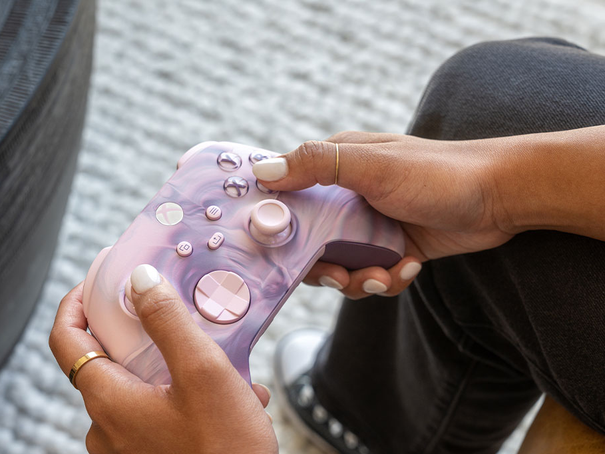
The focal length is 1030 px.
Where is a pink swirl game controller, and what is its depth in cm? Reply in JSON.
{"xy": [227, 253], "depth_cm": 48.6}
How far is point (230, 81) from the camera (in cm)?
91.1
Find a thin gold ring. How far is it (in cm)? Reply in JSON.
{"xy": [336, 165], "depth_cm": 49.5}
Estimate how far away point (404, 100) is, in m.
0.91
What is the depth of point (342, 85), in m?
0.92
